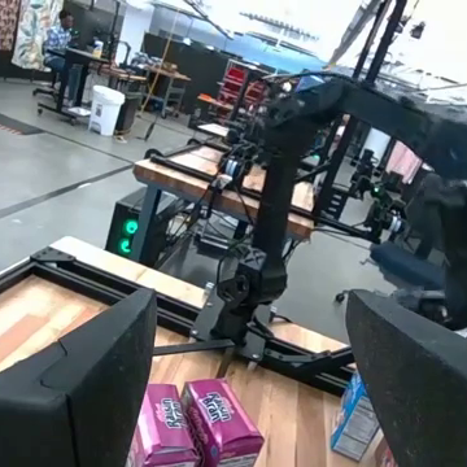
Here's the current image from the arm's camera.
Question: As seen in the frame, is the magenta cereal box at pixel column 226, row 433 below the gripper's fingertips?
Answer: yes

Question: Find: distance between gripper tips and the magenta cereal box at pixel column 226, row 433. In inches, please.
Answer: 10.0 inches

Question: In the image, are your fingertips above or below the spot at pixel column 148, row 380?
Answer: above

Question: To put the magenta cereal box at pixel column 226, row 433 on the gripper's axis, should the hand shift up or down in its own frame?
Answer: down

